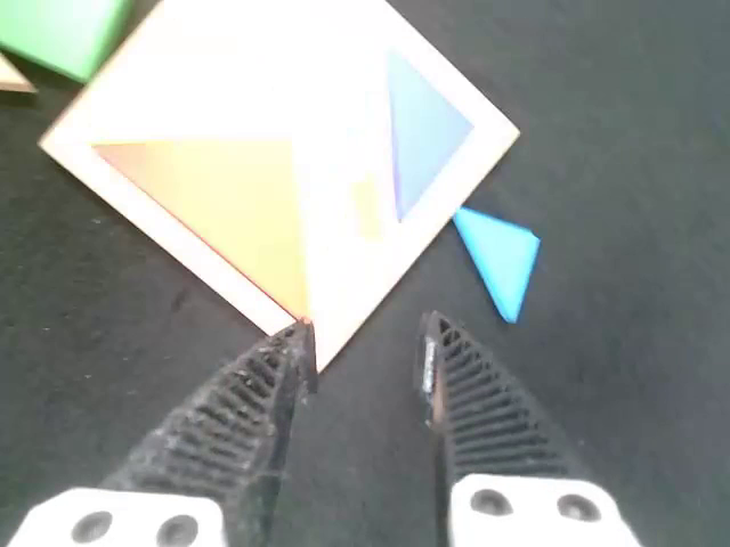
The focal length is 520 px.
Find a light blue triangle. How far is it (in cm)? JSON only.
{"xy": [502, 256], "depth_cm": 20.0}
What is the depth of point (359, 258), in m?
0.19
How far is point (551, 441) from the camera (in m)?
0.09
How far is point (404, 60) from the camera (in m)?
0.20
